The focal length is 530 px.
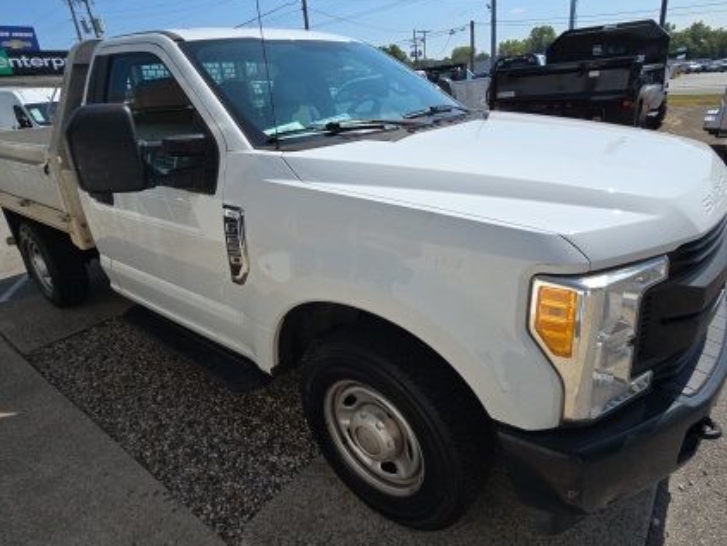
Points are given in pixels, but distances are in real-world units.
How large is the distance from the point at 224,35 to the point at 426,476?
2284 mm

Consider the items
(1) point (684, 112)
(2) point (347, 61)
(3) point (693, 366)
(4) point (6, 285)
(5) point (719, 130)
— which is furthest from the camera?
(1) point (684, 112)

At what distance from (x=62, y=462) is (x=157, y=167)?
1.62 meters

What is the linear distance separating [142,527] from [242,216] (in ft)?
4.70

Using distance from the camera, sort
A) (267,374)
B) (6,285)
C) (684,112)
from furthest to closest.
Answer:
(684,112), (6,285), (267,374)

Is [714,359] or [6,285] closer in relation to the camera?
[714,359]

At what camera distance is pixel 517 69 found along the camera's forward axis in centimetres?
1001

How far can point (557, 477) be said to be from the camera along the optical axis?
5.10 feet

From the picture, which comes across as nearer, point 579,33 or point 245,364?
point 245,364

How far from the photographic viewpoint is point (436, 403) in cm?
182

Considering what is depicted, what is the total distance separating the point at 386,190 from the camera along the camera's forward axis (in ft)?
5.83

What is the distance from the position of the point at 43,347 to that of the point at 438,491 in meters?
3.46

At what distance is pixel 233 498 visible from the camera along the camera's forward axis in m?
2.49

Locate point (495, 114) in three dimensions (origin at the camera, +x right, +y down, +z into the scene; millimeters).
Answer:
(770, -928, 3066)

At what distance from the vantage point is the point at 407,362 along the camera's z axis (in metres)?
1.87

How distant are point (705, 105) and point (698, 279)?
70.2 feet

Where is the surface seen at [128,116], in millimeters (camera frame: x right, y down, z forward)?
(-908, -608, 2049)

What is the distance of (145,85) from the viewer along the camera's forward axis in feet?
9.04

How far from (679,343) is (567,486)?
1.90 ft

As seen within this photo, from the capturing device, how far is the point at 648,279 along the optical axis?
4.99 ft

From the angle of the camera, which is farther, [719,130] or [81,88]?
[719,130]

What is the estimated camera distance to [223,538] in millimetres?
2277

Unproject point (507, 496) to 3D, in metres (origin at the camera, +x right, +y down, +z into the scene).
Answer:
(0.64, 0.99, 2.38)
